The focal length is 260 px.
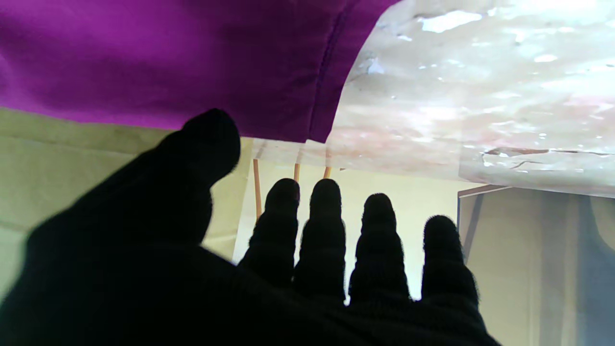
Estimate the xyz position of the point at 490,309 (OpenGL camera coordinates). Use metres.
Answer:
(0.323, -0.250, -0.464)

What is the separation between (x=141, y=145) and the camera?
16.0cm

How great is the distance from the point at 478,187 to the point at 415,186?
108 mm

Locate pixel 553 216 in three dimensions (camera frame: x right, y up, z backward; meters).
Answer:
(0.410, -0.081, -0.435)

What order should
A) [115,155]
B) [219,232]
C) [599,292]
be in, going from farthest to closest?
[599,292]
[219,232]
[115,155]

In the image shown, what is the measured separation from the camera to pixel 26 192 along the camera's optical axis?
0.523 feet

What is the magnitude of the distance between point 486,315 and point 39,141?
638 mm

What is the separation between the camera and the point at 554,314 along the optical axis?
423mm

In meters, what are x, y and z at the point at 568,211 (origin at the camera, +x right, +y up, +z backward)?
(0.427, -0.071, -0.427)

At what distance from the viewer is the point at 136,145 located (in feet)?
0.52

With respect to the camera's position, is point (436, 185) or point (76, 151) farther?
point (436, 185)

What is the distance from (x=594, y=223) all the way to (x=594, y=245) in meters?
0.03

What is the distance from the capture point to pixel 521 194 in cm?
45.5

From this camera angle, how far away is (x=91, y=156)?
0.16m

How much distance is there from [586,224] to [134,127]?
0.62 metres

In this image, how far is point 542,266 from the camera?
0.44 m

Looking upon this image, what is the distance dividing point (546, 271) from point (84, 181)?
2.040 feet

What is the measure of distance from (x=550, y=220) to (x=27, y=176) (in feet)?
2.13

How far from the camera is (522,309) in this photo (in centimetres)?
44.4

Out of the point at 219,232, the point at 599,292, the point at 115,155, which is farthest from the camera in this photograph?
the point at 599,292

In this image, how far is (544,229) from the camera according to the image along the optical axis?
44.0 cm

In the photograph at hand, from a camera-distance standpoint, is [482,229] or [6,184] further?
[482,229]

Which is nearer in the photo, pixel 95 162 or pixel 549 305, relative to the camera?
pixel 95 162
